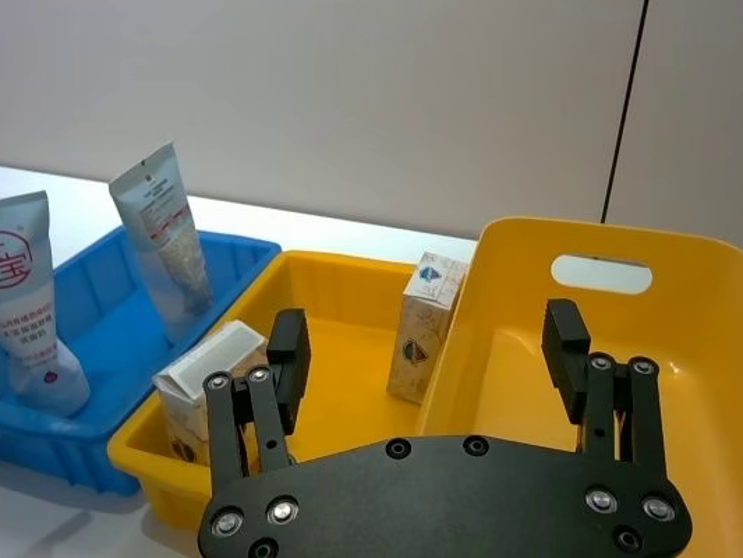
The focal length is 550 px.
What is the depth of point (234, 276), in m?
0.523
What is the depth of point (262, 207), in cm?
73.6
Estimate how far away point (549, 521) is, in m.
0.103
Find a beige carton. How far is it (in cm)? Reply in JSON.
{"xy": [435, 282], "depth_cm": 39.1}
